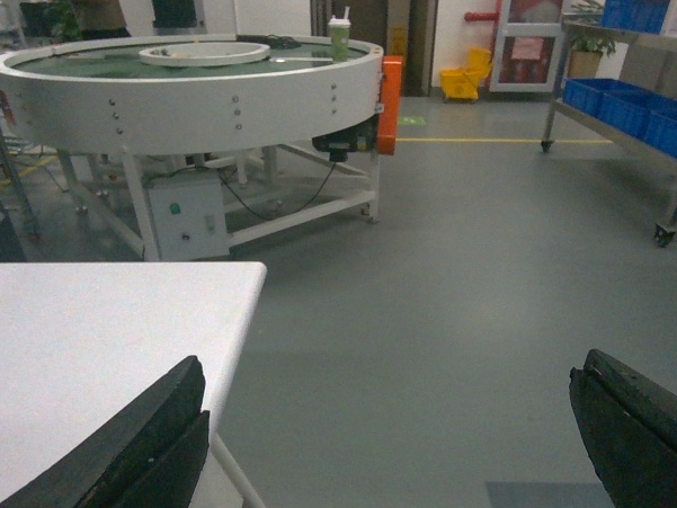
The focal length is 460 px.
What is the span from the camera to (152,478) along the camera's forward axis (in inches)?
3.07

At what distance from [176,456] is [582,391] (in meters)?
0.085

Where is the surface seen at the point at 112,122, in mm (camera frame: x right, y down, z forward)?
(-720, -420, 1477)

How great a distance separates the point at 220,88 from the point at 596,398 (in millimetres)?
1549

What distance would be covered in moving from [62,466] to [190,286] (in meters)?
0.532

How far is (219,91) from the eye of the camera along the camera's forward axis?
4.833ft

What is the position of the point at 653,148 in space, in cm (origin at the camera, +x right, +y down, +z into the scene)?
(160.8, -54.2, 226.7)

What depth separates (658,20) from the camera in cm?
238.7

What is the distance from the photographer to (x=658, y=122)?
7.388ft

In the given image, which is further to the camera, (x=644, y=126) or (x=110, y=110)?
(x=644, y=126)

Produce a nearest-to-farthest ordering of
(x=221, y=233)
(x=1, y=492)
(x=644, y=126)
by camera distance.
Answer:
(x=1, y=492)
(x=221, y=233)
(x=644, y=126)

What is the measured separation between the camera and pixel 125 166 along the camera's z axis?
61.13 inches

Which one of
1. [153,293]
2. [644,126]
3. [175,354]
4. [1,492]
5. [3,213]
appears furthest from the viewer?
[644,126]

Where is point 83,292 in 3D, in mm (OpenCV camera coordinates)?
(-320, 49, 581)

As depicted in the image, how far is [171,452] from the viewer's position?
84 millimetres

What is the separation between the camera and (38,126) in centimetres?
156.8

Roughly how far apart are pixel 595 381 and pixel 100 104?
65.24 inches

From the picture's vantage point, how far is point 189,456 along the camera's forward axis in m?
0.090

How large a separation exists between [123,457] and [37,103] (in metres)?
1.804

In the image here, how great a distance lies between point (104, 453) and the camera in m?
0.070
